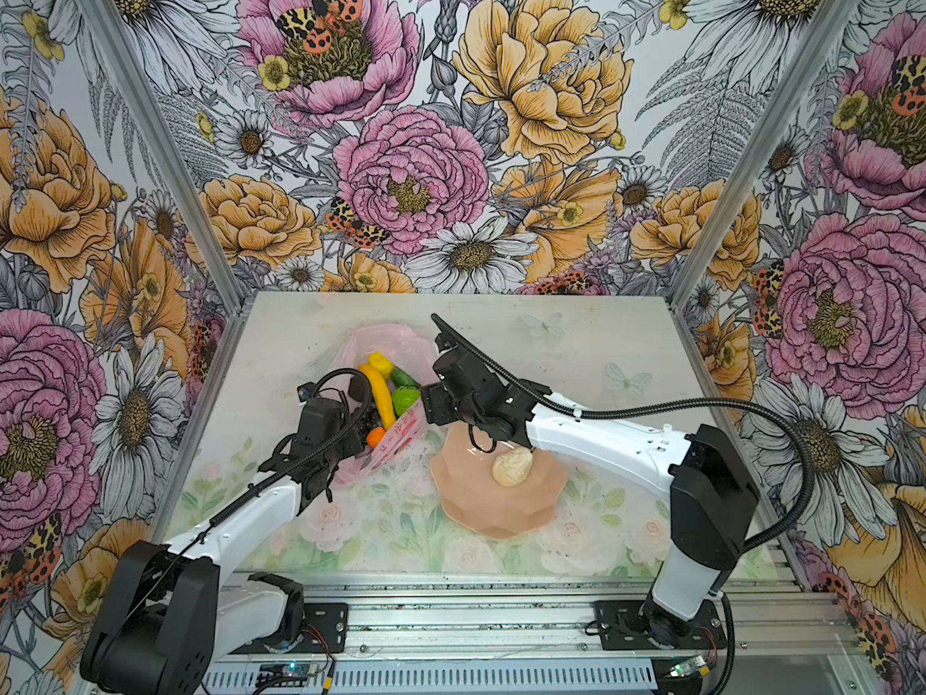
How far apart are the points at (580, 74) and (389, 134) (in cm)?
37.7
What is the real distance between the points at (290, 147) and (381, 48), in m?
0.27
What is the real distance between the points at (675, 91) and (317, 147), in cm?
70.8
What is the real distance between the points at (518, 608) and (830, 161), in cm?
93.2
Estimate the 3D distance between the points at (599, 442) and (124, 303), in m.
0.83
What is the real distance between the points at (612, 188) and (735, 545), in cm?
79.8
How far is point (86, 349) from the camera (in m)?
0.75
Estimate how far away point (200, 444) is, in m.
0.97
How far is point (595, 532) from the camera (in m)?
0.86
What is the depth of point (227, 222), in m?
1.09
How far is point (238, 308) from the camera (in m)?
1.26
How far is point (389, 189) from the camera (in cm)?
103.4
